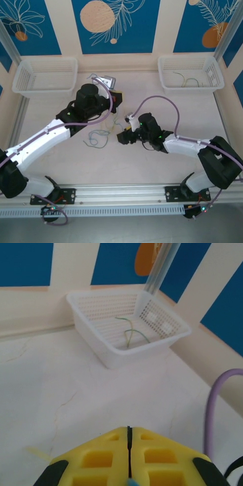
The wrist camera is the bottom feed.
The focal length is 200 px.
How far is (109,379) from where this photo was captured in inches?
20.81

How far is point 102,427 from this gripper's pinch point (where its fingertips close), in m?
0.354

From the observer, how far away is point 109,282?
629 mm

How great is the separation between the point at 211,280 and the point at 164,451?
668 millimetres

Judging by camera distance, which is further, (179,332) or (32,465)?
(179,332)

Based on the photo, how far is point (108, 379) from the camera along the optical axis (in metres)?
0.529

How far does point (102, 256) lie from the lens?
54.5 cm

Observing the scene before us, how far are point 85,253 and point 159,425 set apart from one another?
471 millimetres

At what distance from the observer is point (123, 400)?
498 mm

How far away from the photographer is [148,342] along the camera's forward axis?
2.284 ft

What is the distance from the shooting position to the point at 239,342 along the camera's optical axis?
593 mm

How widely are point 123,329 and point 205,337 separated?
0.282 m

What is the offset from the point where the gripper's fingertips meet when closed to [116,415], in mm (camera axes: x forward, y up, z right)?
(368, -83, -15)

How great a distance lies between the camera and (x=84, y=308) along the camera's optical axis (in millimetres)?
614

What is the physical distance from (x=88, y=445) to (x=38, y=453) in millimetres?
338

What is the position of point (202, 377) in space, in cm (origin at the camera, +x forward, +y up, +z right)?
(71.1, -4.7, 29.2)

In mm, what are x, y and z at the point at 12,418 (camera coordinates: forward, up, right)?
(382, -104, -207)

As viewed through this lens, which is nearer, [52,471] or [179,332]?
[52,471]

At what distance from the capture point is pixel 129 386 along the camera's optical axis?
0.535 metres

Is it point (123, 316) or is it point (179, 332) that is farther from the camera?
point (123, 316)

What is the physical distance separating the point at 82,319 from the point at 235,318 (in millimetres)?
449

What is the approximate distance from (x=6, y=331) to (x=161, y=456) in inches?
22.35

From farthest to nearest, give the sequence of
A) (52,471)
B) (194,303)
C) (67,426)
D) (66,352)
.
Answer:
1. (194,303)
2. (66,352)
3. (67,426)
4. (52,471)

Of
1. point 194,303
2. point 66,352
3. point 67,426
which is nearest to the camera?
point 67,426

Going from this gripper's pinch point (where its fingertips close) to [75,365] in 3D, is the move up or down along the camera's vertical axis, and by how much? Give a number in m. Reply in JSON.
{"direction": "up", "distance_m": 0.033}

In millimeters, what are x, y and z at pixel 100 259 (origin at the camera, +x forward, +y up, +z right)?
(546, 290, -58)

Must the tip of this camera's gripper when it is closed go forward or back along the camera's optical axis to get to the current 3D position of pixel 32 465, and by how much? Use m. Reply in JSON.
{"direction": "forward", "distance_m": 0.247}
